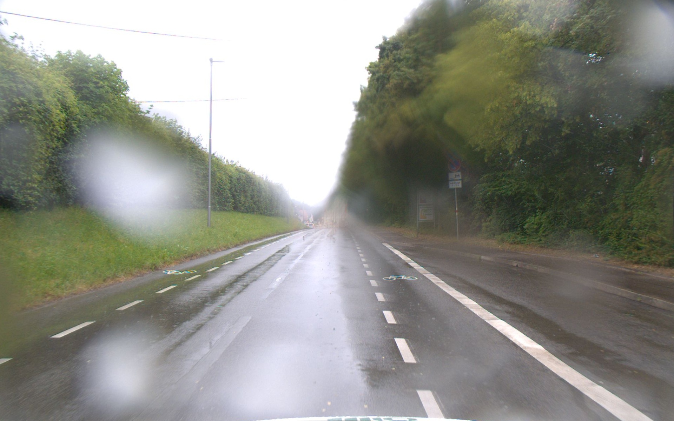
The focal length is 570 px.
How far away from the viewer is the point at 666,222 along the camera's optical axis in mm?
12589

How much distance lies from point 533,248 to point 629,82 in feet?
20.0

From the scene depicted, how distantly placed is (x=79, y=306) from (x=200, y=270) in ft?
29.6

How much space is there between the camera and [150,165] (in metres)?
22.0

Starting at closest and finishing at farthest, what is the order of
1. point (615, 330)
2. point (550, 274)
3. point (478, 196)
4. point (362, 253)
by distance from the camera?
point (615, 330) → point (550, 274) → point (362, 253) → point (478, 196)

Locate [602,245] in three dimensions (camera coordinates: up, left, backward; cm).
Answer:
(-103, -742, -1615)

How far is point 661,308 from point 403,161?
78.0 ft

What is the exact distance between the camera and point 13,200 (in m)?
13.0

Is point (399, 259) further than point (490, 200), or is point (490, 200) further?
point (490, 200)

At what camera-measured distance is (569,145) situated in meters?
17.7

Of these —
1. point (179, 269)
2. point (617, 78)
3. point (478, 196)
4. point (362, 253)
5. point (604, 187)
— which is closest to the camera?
point (617, 78)

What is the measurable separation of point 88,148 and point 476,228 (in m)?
16.8

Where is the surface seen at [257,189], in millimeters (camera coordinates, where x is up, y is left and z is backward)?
(1567, 7990, -52927)

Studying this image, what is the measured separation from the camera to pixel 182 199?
28092mm

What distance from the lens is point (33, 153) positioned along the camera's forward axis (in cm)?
1296

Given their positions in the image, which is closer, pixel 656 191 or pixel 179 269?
pixel 656 191

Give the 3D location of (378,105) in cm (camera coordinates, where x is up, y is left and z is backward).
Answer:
(519, -191, -3043)

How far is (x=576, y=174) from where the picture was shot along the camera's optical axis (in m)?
16.7

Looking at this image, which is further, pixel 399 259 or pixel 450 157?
pixel 450 157

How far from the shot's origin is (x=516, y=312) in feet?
28.3

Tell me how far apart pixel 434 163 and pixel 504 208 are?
455 centimetres

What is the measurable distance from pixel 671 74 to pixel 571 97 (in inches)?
107

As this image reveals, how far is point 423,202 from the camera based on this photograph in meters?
28.9
